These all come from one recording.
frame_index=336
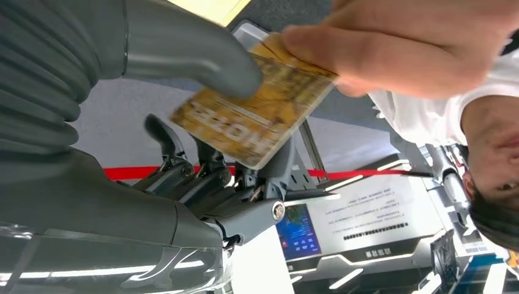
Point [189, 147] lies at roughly 10 feet from the camera.
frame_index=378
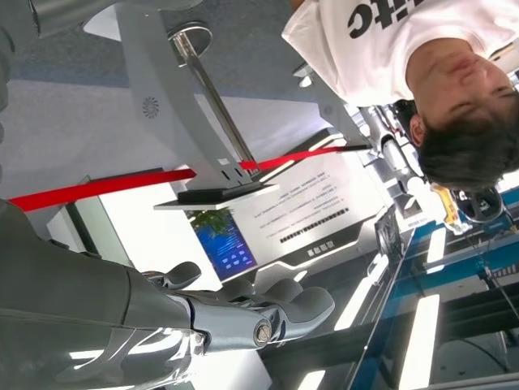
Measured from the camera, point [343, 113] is 11 feet away.
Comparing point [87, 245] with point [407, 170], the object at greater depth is point [87, 245].
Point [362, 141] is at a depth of 11 feet.
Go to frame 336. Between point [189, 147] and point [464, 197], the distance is 8 feet.
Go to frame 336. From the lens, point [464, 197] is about 5 feet away.
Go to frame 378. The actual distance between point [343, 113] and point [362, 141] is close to 1 foot.
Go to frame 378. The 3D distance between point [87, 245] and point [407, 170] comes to 10 feet.
